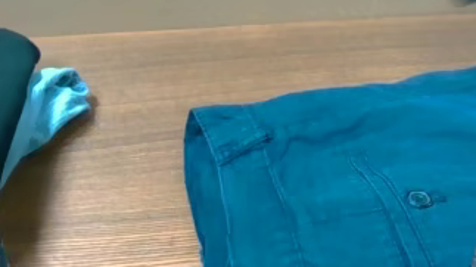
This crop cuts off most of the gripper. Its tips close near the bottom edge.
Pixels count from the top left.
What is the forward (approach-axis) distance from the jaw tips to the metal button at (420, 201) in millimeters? 149
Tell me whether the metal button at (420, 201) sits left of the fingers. No.
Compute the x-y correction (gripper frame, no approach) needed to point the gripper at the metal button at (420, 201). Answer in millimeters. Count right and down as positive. [104, 110]
